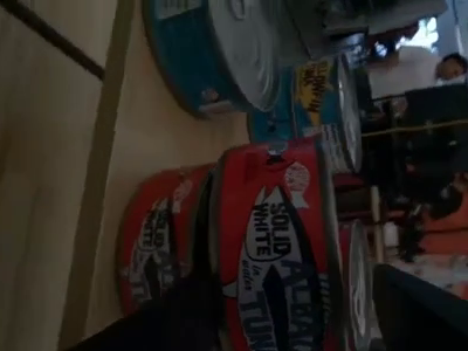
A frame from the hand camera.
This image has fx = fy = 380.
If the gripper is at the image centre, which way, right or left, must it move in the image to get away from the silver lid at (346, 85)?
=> left
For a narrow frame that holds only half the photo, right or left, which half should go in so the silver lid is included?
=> right
